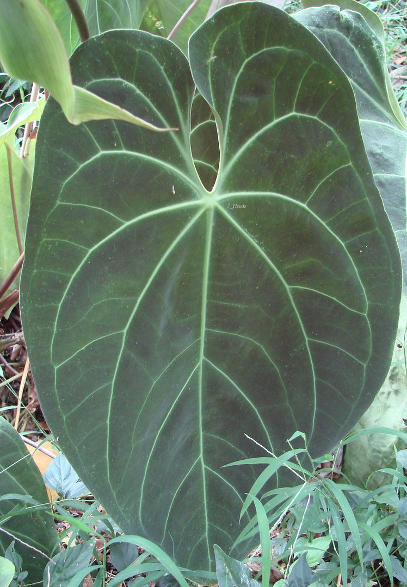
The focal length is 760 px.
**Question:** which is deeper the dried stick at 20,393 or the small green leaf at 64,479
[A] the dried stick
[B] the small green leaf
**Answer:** A

